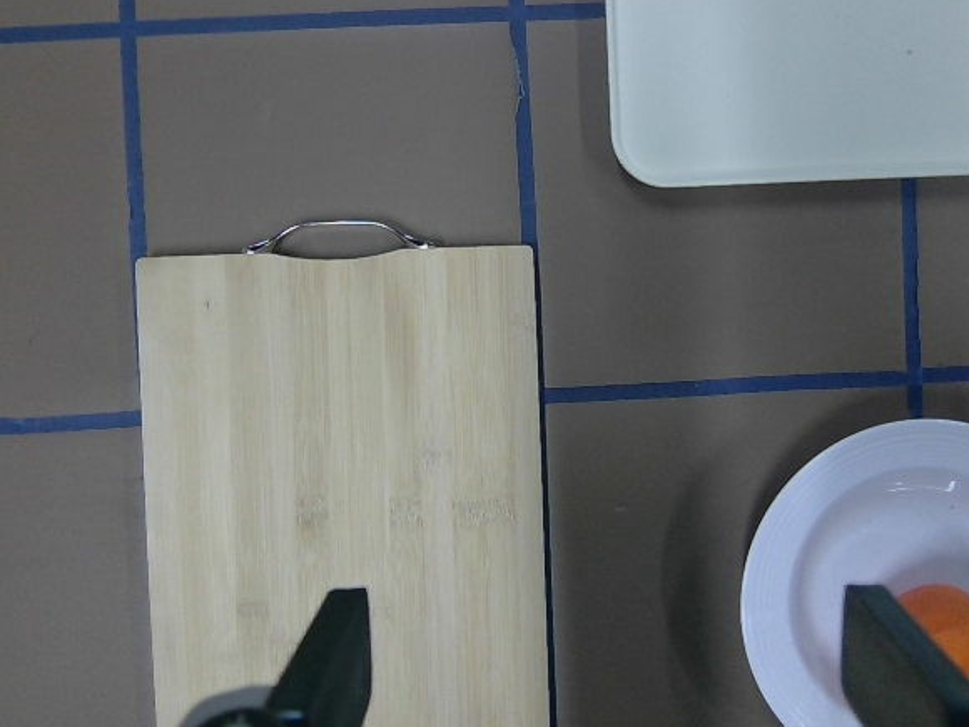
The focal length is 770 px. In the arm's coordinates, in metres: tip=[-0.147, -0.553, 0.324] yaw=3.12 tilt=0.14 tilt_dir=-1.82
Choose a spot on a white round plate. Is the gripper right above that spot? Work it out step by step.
White round plate: at (908, 505)
Where the gripper would land: (547, 432)
Error right in the picture ≈ 0.223 m
Error up in the picture ≈ -0.050 m
Picture right, in the arm's axes = (cos(yaw), sin(yaw)) = (cos(3.12), sin(3.12)) = (-1.000, 0.022)
Picture up, in the arm's axes = (-sin(yaw), cos(yaw)) = (-0.022, -1.000)
Move = error right × picture right + error up × picture up = 0.223 × (-1.000, 0.022) + (-0.050) × (-0.022, -1.000) = (-0.222, 0.055) m
Goal = tip + move = (-0.147, -0.553) + (-0.222, 0.055) = (-0.369, -0.498) m
Distance to move = √((-0.222)² + 0.055²) = 0.229 m
Lined up (within 0.02 m)? 0.229 ≥ 0.02, so no
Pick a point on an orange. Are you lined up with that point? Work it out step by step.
Orange: at (948, 614)
Where the gripper would land: (547, 432)
Error right in the picture ≈ 0.226 m
Error up in the picture ≈ -0.104 m
Picture right, in the arm's axes = (cos(yaw), sin(yaw)) = (cos(3.12), sin(3.12)) = (-1.000, 0.022)
Picture up, in the arm's axes = (-sin(yaw), cos(yaw)) = (-0.022, -1.000)
Move = error right × picture right + error up × picture up = 0.226 × (-1.000, 0.022) + (-0.104) × (-0.022, -1.000) = (-0.224, 0.109) m
Goal = tip + move = (-0.147, -0.553) + (-0.224, 0.109) = (-0.371, -0.444) m
Distance to move = √((-0.224)² + 0.109²) = 0.249 m
Lined up (within 0.02 m)? 0.249 ≥ 0.02, so no
